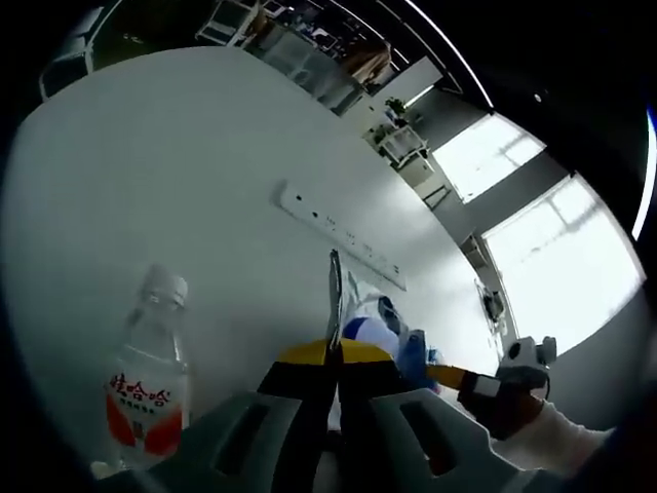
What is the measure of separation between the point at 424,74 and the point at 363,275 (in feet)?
20.260

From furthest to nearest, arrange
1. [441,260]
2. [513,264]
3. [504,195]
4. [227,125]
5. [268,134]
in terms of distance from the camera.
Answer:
[504,195]
[513,264]
[441,260]
[268,134]
[227,125]

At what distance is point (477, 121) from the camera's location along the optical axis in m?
3.178

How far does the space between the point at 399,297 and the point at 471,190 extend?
129.24 inches

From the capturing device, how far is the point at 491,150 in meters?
2.758

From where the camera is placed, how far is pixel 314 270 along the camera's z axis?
0.257m

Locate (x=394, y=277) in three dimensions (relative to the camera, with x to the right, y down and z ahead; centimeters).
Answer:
(11.0, 6.2, 38.7)

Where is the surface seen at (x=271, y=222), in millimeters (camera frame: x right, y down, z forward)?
(-74, -26, 245)

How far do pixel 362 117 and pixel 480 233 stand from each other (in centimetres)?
221.0

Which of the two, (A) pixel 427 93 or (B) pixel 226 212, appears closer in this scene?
(B) pixel 226 212

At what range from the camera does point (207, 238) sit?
0.583ft

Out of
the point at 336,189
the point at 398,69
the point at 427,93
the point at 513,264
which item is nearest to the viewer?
the point at 336,189

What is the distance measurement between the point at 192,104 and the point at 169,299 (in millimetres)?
308

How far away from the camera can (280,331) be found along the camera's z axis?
0.612 ft

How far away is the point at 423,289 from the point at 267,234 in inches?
14.99

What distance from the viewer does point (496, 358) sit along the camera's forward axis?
33.71 inches

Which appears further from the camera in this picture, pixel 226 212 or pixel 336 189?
pixel 336 189

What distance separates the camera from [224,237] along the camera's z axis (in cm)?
19.1

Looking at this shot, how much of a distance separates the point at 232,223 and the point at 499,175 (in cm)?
361.3

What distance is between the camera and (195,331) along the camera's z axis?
0.431 feet

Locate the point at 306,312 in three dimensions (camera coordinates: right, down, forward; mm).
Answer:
(-30, 71, 218)

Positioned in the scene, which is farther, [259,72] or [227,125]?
[259,72]

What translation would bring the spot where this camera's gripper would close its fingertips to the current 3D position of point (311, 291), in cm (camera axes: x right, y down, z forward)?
(-2.4, 0.2, 11.4)

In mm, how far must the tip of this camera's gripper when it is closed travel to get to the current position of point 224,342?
92

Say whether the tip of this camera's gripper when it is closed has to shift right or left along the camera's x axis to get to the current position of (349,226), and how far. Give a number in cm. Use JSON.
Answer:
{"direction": "right", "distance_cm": 2.7}

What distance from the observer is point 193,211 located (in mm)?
177

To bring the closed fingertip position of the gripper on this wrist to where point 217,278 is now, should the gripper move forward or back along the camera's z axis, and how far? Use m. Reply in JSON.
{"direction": "forward", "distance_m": 0.042}
